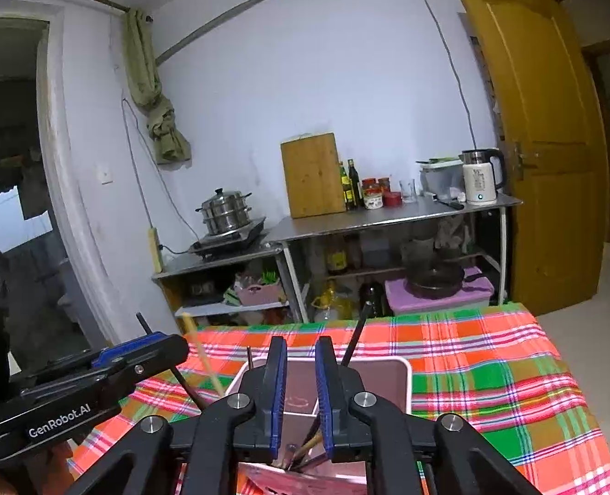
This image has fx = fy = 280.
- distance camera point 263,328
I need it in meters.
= 0.579
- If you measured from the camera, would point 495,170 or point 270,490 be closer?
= point 270,490
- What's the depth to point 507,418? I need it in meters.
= 0.218
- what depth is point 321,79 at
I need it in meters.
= 1.402
